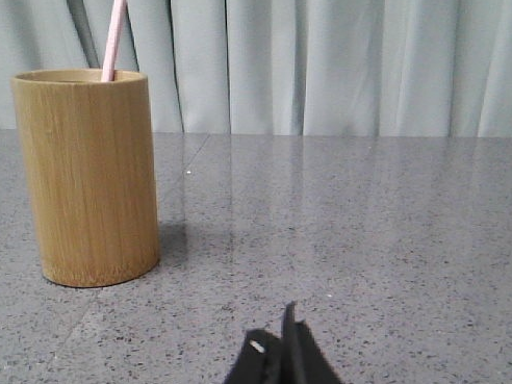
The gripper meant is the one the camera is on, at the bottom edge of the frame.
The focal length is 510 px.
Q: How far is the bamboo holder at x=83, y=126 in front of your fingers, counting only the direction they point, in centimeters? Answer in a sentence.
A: For the fingertips to be even with the bamboo holder at x=83, y=126, the arm must advance 20.0 cm.
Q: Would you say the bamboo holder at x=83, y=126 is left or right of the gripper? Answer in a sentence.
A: The lateral correction needed for the bamboo holder at x=83, y=126 is to the left.
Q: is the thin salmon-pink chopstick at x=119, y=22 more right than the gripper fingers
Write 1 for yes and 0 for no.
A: 0
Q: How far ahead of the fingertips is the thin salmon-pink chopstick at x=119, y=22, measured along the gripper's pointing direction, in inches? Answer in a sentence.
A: Looking down the gripper's axis, the fingertips are behind the thin salmon-pink chopstick at x=119, y=22 by 11.2 in.
